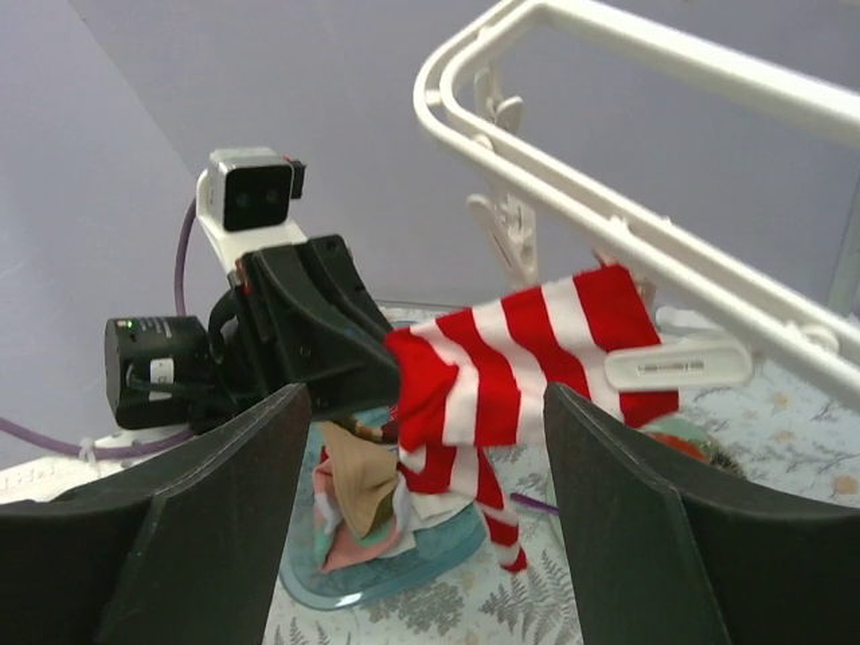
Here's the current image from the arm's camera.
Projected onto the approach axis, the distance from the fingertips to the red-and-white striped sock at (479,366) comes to 0.052 meters.
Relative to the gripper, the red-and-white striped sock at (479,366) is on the right.
